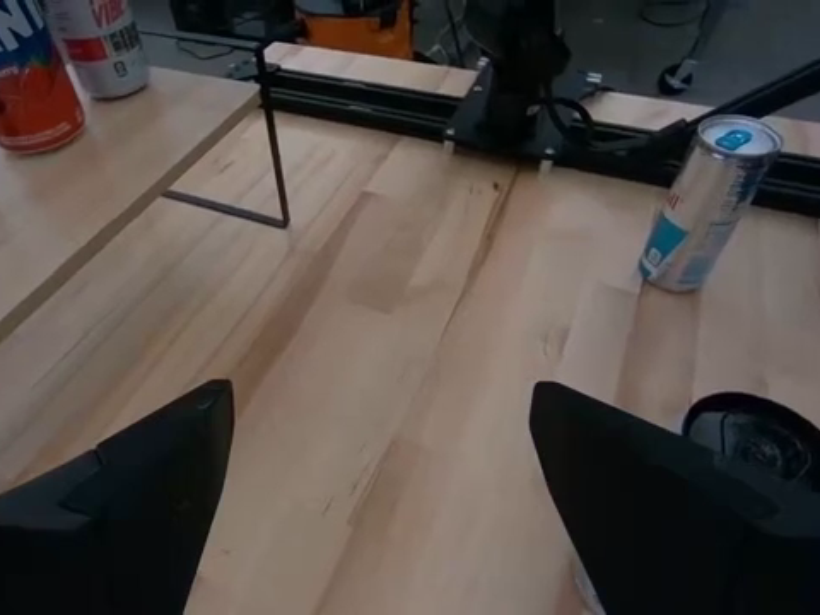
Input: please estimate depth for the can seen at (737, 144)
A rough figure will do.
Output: approximately 38 centimetres
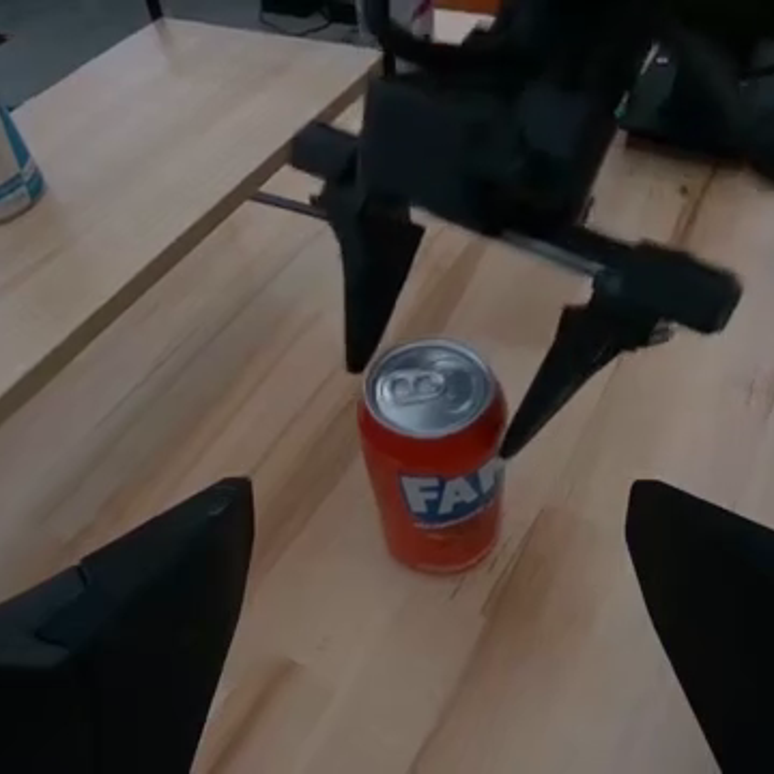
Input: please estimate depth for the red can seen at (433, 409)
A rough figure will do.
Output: approximately 28 centimetres
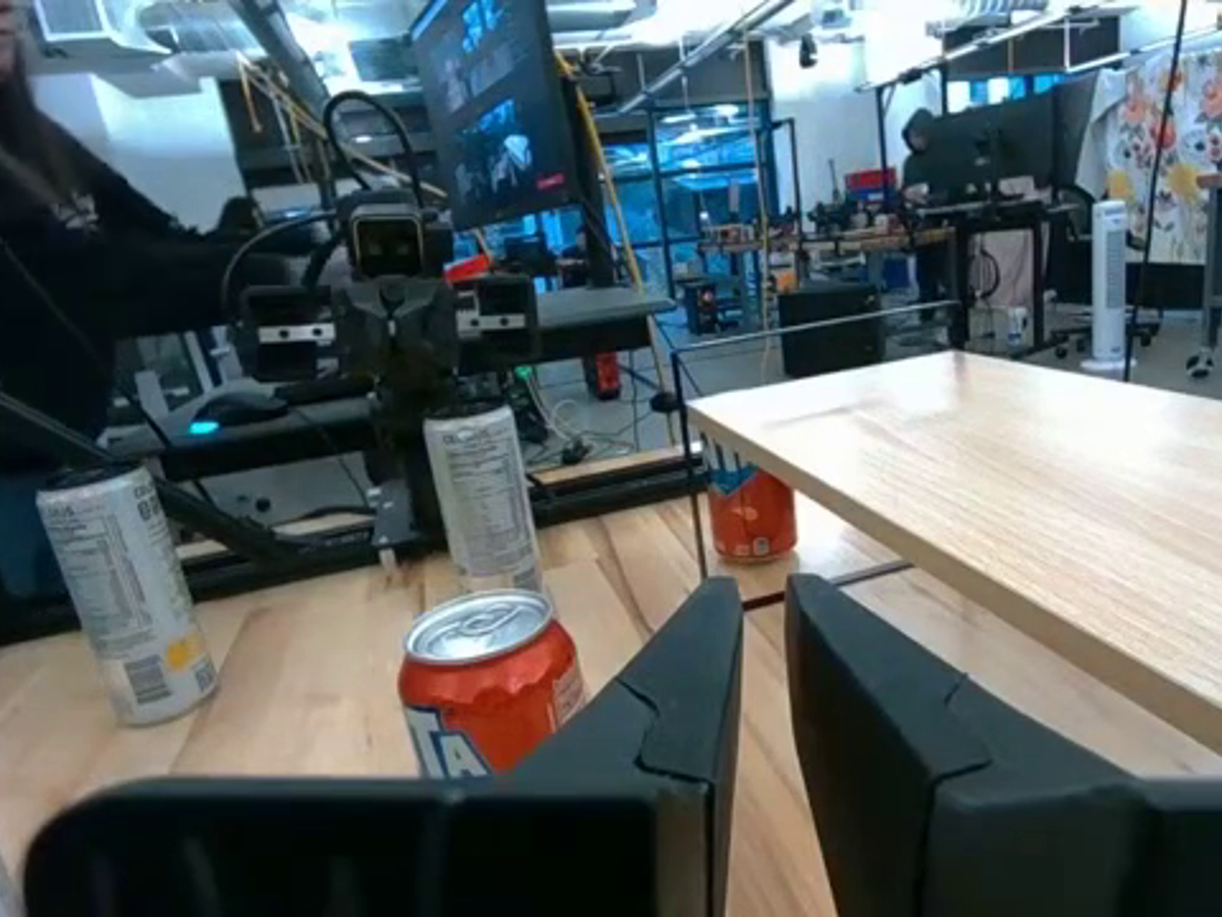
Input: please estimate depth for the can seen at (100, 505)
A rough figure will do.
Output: approximately 46 centimetres
